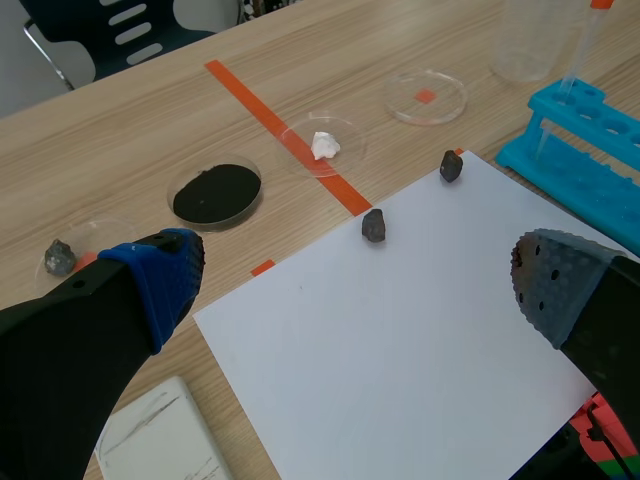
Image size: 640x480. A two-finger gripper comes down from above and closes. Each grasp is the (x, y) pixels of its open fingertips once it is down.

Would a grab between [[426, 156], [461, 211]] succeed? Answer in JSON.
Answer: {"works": false, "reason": "slips"}

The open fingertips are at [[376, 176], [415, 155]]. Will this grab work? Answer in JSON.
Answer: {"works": false, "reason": "misses"}

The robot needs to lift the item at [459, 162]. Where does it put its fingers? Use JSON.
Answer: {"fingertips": [[428, 167], [472, 176]]}

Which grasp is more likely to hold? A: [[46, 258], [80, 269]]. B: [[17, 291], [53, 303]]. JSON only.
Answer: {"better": "A", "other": "misses"}

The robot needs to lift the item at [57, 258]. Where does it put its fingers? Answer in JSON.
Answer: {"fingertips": [[44, 245], [80, 285]]}

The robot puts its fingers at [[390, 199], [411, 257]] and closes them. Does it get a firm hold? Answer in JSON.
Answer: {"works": false, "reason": "misses"}

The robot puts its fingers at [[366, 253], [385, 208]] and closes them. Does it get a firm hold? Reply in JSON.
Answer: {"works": true}

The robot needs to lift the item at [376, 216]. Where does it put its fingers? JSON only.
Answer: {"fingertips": [[350, 232], [396, 228]]}

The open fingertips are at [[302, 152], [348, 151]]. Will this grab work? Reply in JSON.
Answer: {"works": true}

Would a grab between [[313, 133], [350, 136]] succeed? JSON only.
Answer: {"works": false, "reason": "slips"}

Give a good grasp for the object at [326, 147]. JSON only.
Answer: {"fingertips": [[303, 148], [349, 150]]}

